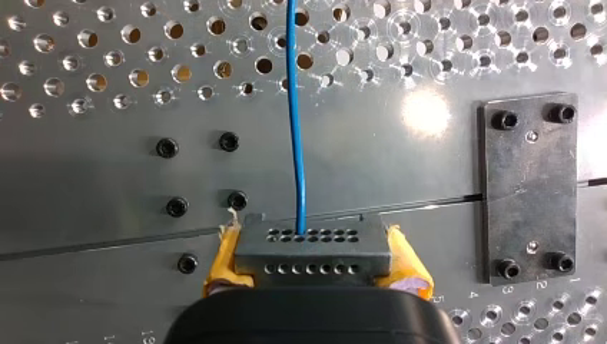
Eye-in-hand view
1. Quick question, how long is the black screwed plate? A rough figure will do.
10 centimetres
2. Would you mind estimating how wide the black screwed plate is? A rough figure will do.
5 centimetres
